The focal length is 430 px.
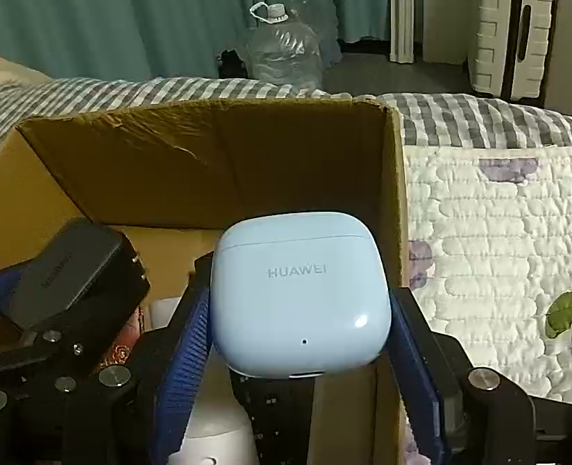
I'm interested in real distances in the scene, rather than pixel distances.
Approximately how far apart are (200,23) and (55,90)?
143.7cm

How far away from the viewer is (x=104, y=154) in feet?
0.76

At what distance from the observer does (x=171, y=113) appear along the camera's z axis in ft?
0.67

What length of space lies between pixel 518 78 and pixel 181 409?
165.0cm

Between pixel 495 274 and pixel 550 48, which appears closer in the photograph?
pixel 495 274

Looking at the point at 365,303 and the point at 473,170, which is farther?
the point at 473,170

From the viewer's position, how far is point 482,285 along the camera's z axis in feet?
0.77

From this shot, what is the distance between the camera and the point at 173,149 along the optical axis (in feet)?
0.73

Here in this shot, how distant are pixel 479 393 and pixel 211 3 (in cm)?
200.2

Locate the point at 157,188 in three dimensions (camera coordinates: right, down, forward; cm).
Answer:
(-7.9, -2.6, 25.4)

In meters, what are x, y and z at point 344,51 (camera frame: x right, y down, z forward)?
(0.296, -0.909, 2.014)

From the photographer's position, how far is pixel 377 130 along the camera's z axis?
19.2 cm

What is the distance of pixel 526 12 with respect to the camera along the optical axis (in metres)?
1.15

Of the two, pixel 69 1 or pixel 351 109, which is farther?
pixel 69 1

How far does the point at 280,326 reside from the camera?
4.10 inches

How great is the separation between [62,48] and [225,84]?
40.71 inches

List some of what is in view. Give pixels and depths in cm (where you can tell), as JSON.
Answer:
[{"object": "suitcase", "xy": [509, 23], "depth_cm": 120.5}, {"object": "water jug", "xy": [283, 44]}, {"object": "open cardboard box", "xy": [394, 204], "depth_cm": 16.4}, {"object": "light blue HUAWEI earbud case", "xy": [300, 294], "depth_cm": 10.8}]

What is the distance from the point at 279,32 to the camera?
1.35 meters
